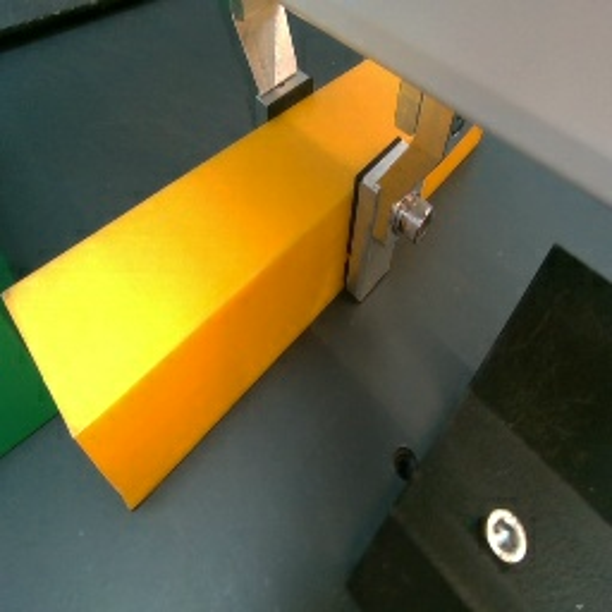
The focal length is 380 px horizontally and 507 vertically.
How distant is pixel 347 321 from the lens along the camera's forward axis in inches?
5.31

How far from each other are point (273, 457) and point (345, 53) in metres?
0.203

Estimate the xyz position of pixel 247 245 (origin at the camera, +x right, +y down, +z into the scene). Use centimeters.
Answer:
(-1.3, -1.2, 9.7)

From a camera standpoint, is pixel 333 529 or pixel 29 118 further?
pixel 29 118

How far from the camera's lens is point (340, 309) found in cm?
13.7

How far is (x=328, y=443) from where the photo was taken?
11.3 cm

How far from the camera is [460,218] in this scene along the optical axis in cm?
16.5

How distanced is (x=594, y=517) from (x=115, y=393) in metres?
0.122

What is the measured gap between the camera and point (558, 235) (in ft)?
0.536

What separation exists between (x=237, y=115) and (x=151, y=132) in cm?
4.3

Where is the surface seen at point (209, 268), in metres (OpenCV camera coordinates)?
(-0.022, -0.007, 0.092)

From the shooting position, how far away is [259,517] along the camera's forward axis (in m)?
0.101

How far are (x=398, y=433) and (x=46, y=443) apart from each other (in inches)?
4.10

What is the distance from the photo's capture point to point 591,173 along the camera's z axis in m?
0.048

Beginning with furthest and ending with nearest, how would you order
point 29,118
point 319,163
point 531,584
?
point 29,118 → point 319,163 → point 531,584

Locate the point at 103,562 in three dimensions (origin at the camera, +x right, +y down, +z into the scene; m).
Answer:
(-0.049, 0.048, 0.094)

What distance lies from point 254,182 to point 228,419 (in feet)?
0.177

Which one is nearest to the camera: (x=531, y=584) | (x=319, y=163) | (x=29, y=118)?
(x=531, y=584)

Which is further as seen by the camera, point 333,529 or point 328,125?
point 328,125

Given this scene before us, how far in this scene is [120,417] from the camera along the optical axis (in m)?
0.077

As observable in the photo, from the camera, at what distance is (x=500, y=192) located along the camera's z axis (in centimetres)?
17.6

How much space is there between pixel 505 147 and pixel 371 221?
0.128 meters
